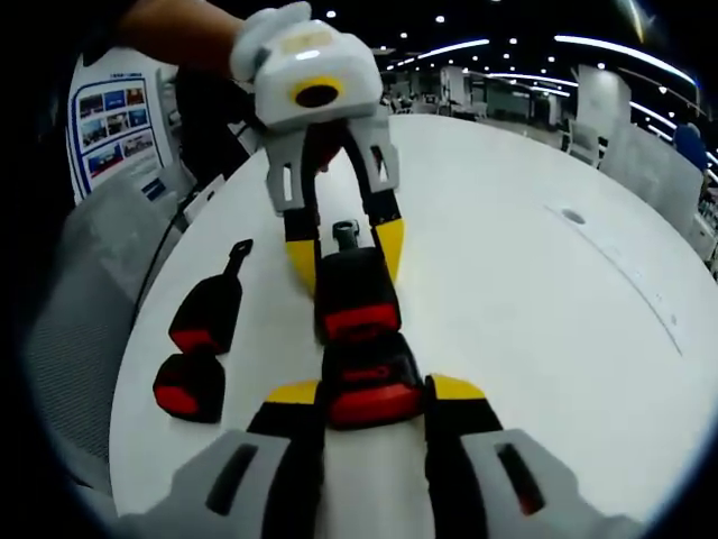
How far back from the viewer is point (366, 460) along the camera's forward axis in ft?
0.315

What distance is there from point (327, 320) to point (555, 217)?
32.7 centimetres

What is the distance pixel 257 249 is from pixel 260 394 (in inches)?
6.76

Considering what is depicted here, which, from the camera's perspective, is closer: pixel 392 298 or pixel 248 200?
pixel 392 298

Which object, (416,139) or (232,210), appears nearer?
(232,210)

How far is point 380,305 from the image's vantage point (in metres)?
0.131

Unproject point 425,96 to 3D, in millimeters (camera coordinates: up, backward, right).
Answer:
(4306, -4371, 1407)

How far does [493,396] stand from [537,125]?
618.9 cm

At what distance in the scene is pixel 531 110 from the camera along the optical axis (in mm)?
3403

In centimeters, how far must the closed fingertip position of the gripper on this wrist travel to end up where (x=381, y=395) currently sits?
2.7

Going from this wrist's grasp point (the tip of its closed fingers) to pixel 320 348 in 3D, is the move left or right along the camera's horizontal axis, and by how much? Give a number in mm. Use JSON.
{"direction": "left", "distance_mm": 35}

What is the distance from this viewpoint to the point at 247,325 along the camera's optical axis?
171mm

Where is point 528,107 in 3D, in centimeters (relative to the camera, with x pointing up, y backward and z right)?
(381.1, -337.9, 366.3)

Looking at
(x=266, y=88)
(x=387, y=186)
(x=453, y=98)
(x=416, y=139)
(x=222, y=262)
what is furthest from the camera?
(x=453, y=98)

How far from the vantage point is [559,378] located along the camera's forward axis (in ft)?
0.351

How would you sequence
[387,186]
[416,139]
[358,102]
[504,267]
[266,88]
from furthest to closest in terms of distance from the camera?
[416,139] → [504,267] → [387,186] → [358,102] → [266,88]

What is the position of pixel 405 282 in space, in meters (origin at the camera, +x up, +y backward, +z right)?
(-0.005, -0.189, 0.031)

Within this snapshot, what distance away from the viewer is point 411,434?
105 mm

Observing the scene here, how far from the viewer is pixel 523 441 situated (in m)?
0.047

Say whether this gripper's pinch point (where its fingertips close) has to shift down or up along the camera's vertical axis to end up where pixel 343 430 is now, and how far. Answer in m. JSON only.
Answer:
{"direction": "down", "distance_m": 0.023}

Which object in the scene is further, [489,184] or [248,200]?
[248,200]

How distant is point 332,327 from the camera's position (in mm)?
130

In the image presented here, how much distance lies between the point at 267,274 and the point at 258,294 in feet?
0.088

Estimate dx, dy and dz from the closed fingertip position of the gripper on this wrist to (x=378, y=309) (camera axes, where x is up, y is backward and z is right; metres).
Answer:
(0.043, -0.005, 0.002)

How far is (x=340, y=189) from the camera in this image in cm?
35.1

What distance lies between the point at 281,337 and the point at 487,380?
14.2 centimetres

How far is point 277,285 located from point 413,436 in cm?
16.2
